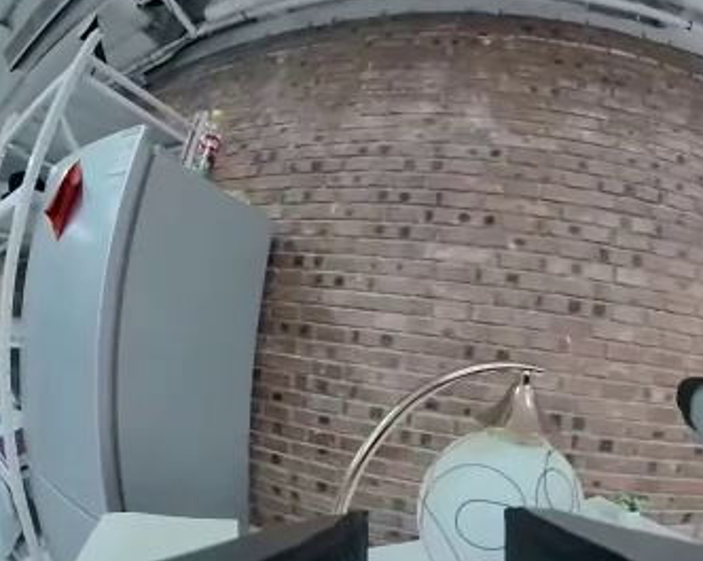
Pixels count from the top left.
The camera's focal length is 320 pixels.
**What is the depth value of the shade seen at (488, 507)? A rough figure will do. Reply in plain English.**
The distance from the camera to the shade seen at (488, 507) comes out to 149 millimetres.

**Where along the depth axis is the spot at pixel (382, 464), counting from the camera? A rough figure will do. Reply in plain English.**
In this image, the depth of the spot at pixel (382, 464) is roughly 924 millimetres.

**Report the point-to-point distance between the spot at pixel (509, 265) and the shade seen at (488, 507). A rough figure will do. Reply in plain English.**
The vector from the spot at pixel (509, 265) to the shade seen at (488, 507) has a length of 869 millimetres.

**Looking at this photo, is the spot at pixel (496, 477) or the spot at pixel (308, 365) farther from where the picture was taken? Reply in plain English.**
Given the spot at pixel (496, 477) and the spot at pixel (308, 365), the farther one from the lens is the spot at pixel (308, 365).

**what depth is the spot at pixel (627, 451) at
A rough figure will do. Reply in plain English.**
The range from the camera to the spot at pixel (627, 451) is 635 millimetres.

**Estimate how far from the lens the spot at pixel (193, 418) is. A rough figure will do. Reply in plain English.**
Looking through the camera, the spot at pixel (193, 418) is about 830 millimetres away.

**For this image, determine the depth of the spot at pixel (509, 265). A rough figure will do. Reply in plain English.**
The spot at pixel (509, 265) has a depth from the camera of 900 millimetres.

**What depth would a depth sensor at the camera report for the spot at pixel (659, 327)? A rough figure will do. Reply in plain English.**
The camera sees the spot at pixel (659, 327) at a depth of 682 millimetres.

